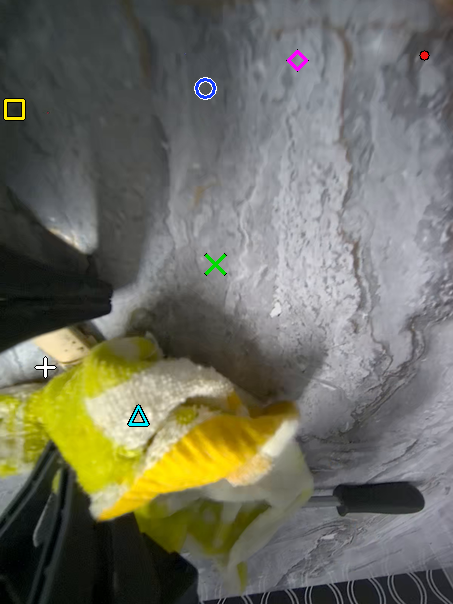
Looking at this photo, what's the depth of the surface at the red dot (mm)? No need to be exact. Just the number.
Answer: 63
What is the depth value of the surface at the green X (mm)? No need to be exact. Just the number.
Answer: 91
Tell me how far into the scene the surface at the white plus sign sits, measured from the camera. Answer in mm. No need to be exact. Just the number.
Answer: 115
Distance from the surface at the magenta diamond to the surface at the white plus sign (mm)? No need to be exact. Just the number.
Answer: 138
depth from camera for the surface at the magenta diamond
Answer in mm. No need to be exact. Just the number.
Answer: 63
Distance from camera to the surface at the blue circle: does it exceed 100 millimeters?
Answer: no
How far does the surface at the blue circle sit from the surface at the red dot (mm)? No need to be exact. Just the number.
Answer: 54
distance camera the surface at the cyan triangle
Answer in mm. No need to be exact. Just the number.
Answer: 82
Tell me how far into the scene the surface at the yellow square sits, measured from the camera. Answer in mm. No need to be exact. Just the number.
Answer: 67
